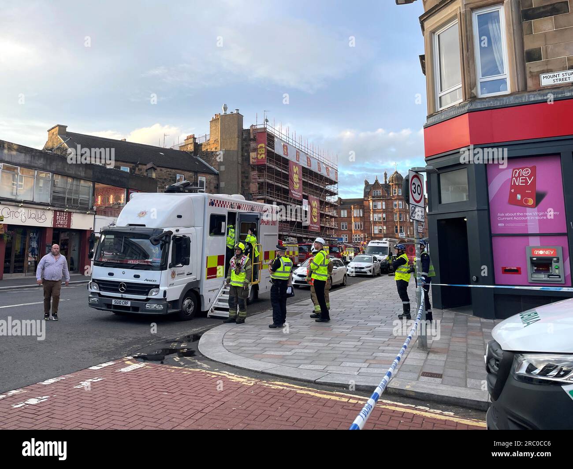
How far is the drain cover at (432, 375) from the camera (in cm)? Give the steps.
Edge pixels: (420, 373), (442, 376)
Physical size ≈ 29.4 cm
Apparent size = √((442 − 420)² + (376 − 373)²) = 22 px
Focal length ≈ 380 px
Distance = focal length × physical size ÷ apparent size = 380 × 29.4 ÷ 22 = 507.8 cm
